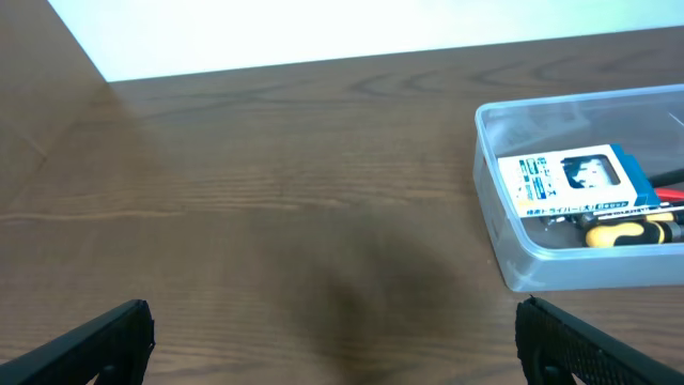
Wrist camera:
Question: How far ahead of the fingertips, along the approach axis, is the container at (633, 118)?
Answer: About 308 millimetres, forward only.

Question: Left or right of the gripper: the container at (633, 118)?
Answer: Right, as far as I can tell.

